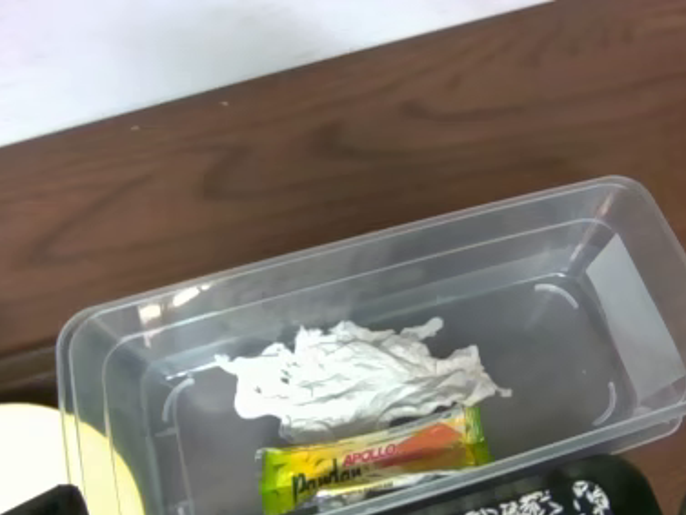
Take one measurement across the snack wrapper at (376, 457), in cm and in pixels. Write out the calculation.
True size ~ 13.4 cm
Edge pixels: (261, 485), (483, 433)
Size in pixels = sqrt((483 - 261)**2 + (485 - 433)**2) = 228 px
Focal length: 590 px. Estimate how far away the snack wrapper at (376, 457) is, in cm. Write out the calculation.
Distance = focal length * true size / size in pixels = 590 * 13.4 / 228 = 34.7 cm
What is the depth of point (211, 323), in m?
0.339
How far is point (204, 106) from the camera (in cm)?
47.6
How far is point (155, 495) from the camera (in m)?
0.330
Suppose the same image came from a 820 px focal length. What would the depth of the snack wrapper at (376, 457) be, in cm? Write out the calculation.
Distance = focal length * true size / size in pixels = 820 * 13.4 / 228 = 48.2 cm
